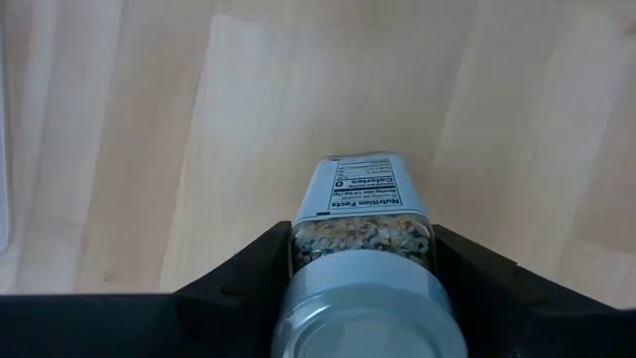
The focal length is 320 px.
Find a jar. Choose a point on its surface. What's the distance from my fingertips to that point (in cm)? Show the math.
Where the fingertips would meet: pixel (350, 238), depth: about 11.0 cm
Jar: pixel (363, 212), depth: about 9.0 cm
Forward = object depth - fingertip depth = 9.0 - 11.0 = -2.0 cm
Right of the fingertips: about 0.2 cm
Down from the fingertips: about -1.1 cm
Total distance = sqrt(forward^2 + right^2 + down^2) = sqrt((-2.0)^2 + 0.2^2 + (-1.1)^2) = 2.3 cm
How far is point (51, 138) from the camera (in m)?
0.176
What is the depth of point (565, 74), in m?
0.180
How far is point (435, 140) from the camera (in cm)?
18.2
